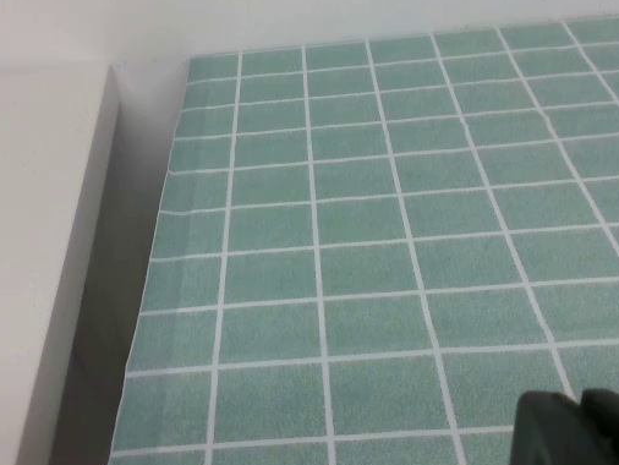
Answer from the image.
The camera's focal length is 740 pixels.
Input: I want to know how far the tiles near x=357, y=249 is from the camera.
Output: Approximately 37.4cm.
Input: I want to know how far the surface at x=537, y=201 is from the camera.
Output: Approximately 39.3cm.
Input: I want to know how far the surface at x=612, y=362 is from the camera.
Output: Approximately 30.3cm.
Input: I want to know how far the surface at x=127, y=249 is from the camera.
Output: Approximately 59.9cm.
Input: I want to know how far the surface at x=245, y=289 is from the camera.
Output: Approximately 35.6cm.
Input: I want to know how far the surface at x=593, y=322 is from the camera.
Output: Approximately 32.2cm.
